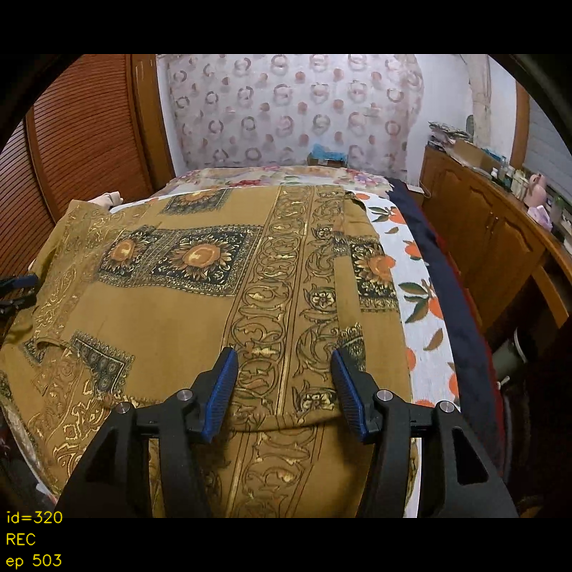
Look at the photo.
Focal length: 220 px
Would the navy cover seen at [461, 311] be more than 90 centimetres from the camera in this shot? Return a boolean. false
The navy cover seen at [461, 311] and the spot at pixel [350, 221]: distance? 49.1 centimetres
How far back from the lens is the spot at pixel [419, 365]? 13.0 centimetres
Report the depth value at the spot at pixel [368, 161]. 159.6 centimetres
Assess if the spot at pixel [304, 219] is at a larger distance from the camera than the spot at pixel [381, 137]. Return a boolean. false
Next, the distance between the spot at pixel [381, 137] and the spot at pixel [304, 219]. 192.8 centimetres
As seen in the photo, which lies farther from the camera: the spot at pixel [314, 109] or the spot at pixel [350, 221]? the spot at pixel [314, 109]
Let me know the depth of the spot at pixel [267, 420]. 10.5 centimetres
